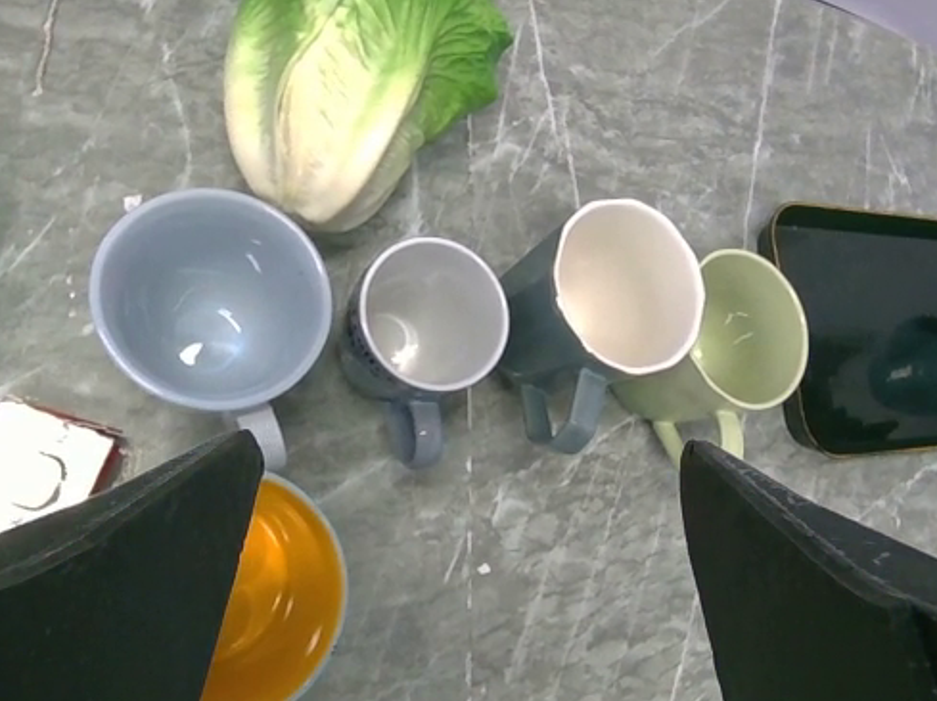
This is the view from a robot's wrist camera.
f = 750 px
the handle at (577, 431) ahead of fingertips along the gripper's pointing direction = 10.8 centimeters
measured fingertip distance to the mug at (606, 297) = 25.6 centimeters
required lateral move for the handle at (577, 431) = right
